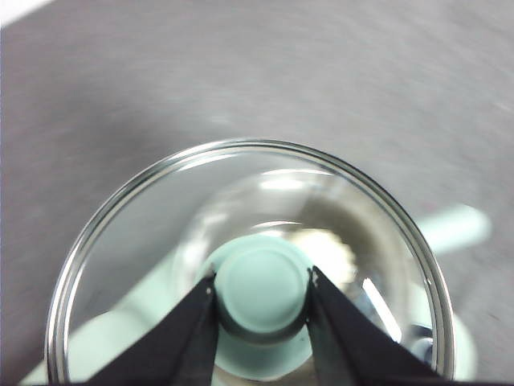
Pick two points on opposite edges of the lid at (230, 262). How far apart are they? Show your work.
True span ≈ 14.9 cm
Edge pixels: (66, 262), (435, 262)
Apparent span = 435 − 66 = 369 px
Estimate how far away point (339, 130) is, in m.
0.449
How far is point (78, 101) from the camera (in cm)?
42.4
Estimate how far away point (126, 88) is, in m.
0.437
